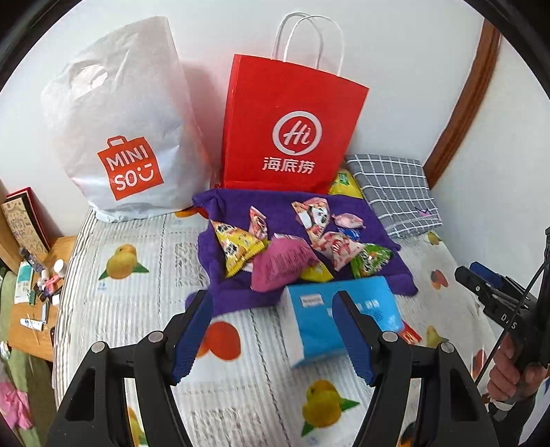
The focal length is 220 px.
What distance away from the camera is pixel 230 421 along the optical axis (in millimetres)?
155

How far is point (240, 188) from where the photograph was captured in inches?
15.46

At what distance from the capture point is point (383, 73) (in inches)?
14.30

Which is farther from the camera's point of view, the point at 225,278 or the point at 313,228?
the point at 313,228

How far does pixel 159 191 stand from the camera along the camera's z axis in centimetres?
30.0

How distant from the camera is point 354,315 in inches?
3.41

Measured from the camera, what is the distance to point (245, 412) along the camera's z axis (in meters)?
0.166

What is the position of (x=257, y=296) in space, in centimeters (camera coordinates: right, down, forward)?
(-2.1, 8.8, 24.7)

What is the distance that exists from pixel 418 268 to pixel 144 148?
22.04 inches

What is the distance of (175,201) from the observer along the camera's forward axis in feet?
1.108

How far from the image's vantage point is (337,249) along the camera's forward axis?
33.8cm

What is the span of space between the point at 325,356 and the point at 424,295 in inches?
11.13

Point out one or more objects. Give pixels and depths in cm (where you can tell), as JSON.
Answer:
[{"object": "red paper bag", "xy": [290, 128], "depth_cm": 32.7}, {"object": "blue tissue pack", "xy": [327, 310]}, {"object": "cluttered wooden side table", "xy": [32, 293]}, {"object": "purple cloth", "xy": [213, 268], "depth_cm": 25.9}, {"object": "white shopping bag", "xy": [123, 135], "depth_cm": 21.6}]

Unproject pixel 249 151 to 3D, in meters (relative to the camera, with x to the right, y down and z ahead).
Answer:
(-0.043, -0.120, 0.345)

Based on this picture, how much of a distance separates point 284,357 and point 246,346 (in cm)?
4.9

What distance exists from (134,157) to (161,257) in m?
0.155

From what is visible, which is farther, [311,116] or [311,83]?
[311,116]

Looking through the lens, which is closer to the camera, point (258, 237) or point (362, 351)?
point (362, 351)
